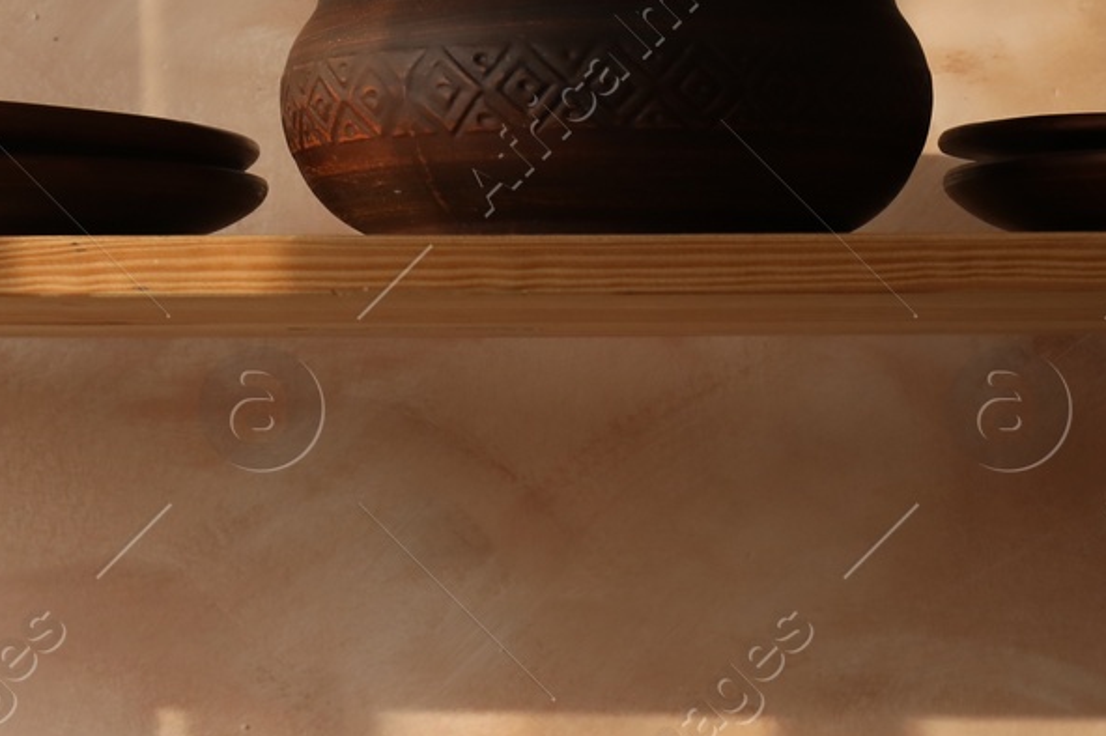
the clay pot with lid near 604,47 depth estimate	125 centimeters
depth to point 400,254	125 centimeters
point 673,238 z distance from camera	126 centimeters
